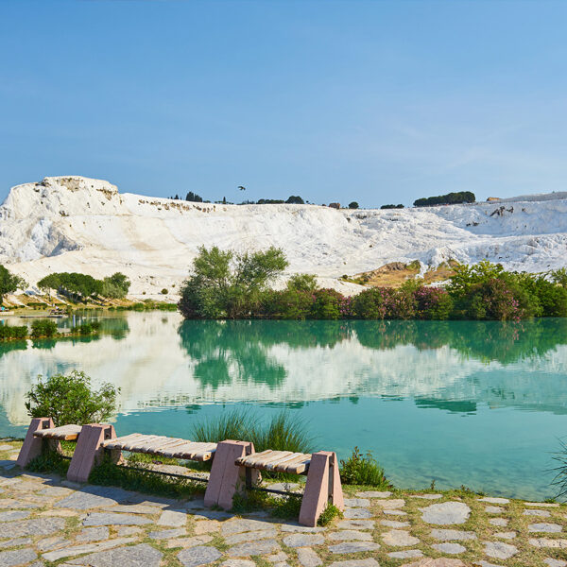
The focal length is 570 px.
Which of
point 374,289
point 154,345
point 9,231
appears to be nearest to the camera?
point 154,345

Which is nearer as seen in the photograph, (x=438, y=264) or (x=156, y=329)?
(x=156, y=329)

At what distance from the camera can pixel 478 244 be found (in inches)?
2734

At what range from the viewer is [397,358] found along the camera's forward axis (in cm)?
1552

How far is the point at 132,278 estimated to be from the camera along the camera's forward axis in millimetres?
62062

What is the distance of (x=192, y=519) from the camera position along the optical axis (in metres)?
3.94

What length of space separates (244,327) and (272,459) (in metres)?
23.0

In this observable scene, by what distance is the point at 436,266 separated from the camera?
6450cm

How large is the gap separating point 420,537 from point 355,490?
1164mm

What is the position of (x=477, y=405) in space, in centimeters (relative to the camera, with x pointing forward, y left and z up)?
(922, -315, -199)

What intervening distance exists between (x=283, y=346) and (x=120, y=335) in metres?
7.36

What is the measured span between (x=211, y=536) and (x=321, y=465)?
0.86m

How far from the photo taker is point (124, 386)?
11.1 metres

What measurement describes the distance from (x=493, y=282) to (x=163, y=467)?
29320 mm

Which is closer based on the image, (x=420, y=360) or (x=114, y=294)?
(x=420, y=360)

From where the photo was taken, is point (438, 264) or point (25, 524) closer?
point (25, 524)

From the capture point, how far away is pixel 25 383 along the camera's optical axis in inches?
435

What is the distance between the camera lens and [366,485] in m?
5.05

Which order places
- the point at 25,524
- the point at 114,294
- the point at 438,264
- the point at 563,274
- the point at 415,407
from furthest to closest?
1. the point at 438,264
2. the point at 114,294
3. the point at 563,274
4. the point at 415,407
5. the point at 25,524

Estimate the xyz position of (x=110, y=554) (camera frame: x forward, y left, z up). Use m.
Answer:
(3.35, 1.02, -1.60)

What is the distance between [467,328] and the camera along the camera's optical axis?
2622 centimetres

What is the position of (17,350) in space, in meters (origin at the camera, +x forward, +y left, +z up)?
(16.89, 7.91, -1.98)

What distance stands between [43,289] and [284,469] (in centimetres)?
5209
